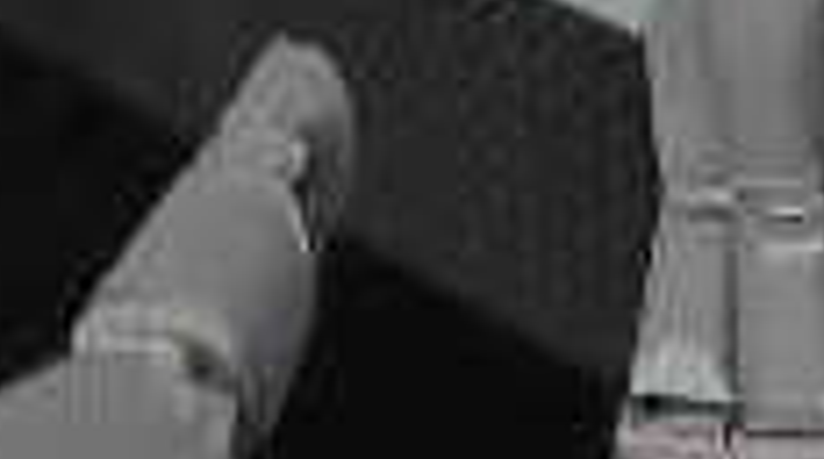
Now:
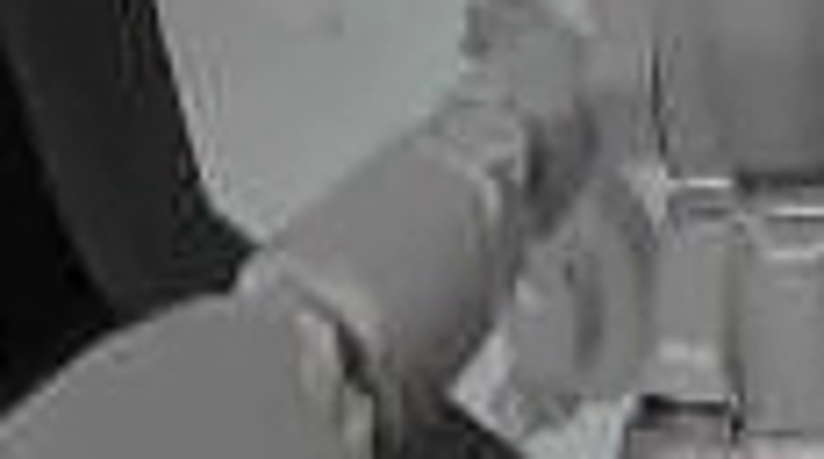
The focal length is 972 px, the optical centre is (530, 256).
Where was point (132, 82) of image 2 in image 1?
out of view
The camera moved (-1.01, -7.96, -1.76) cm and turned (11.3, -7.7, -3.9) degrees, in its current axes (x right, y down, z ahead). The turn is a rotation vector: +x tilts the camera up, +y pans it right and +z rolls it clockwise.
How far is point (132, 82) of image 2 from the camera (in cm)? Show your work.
Same point in image 1: out of view, so can't triangulate
Estimated depth ≈ 46.5 cm
